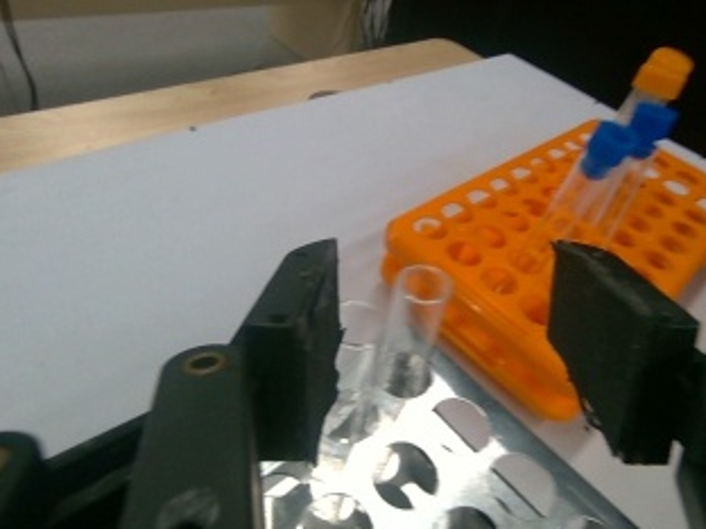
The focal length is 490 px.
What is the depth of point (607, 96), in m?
1.120
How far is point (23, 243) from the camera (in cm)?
26.0
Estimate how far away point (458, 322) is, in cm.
24.3
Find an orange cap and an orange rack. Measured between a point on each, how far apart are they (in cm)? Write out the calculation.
Orange cap: pixel (661, 77), depth: about 23.5 cm
Orange rack: pixel (458, 233), depth: about 25.0 cm
Offset in the image plane: about 12.2 cm
Depth offset = 25.0 - 23.5 = 1.5 cm
Straight-line distance = sqrt(offset in the image plane^2 + depth offset^2) = sqrt(12.2^2 + 1.5^2) = 12.3 cm
